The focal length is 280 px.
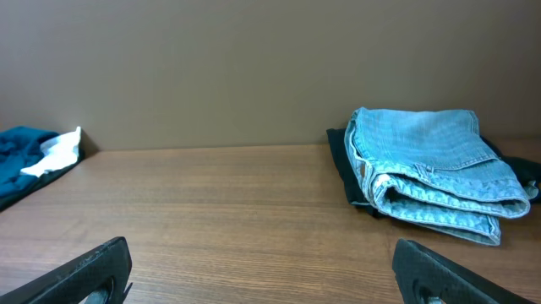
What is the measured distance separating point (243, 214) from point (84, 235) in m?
0.248

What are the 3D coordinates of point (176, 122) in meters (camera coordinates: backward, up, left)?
(-0.656, 0.070, 0.219)

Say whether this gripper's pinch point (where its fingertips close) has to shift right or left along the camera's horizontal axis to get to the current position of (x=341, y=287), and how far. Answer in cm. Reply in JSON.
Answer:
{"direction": "right", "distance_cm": 7.8}

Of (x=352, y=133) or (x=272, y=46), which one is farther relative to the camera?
(x=272, y=46)

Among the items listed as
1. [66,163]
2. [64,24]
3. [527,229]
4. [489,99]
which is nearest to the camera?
[527,229]

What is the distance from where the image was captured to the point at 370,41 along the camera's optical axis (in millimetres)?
500

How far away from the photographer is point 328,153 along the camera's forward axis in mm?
576

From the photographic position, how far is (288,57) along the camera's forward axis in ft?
1.766

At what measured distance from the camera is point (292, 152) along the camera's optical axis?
0.600m

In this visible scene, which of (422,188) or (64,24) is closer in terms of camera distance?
(422,188)

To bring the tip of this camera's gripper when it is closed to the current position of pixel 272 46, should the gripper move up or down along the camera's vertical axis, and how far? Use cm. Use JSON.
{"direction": "up", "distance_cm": 23.9}

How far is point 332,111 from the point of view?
582 mm

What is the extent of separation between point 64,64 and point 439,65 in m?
0.795

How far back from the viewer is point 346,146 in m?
0.476

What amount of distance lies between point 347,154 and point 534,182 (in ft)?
0.820

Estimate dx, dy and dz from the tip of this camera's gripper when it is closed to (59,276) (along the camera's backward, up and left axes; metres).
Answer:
(0.031, 0.005, 0.049)

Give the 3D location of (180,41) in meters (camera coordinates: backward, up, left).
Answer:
(-0.556, 0.223, 0.178)

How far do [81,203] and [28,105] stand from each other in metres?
0.402

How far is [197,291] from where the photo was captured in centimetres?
30.5

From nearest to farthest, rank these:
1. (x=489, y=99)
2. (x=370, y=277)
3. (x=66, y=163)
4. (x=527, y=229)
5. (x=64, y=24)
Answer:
(x=370, y=277)
(x=527, y=229)
(x=489, y=99)
(x=64, y=24)
(x=66, y=163)

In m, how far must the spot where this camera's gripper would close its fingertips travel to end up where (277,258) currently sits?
0.259

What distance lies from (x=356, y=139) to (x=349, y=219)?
133 mm

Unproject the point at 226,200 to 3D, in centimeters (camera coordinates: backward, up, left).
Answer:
(-46.2, -8.3, 7.0)

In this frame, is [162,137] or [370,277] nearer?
[370,277]

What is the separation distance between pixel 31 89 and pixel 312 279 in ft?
2.611

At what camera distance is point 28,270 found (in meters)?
0.363

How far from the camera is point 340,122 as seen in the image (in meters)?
0.591
